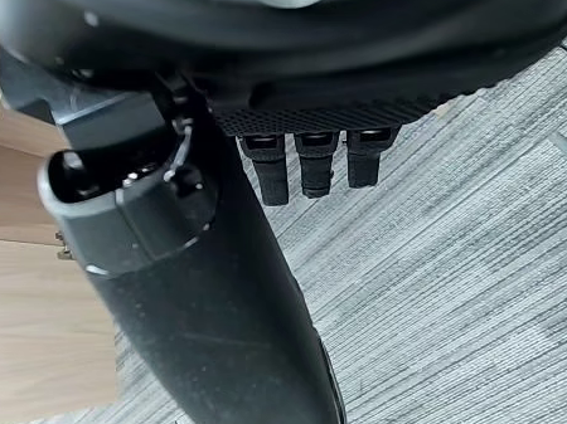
Which has the larger distance to the camera, the point at (40, 401) or the point at (222, 84)?
A) the point at (40, 401) B) the point at (222, 84)
A
Depth ordering question: the point at (8, 251) in front of the point at (373, 247) relative to the camera?
A) Yes B) No
B
From where this photo was taken, how far away is the point at (492, 154)?
A) 57.5 cm B) 41.0 cm
A
does the point at (425, 396) sit closer to the lens than the point at (35, 232) does
A) No B) Yes
B
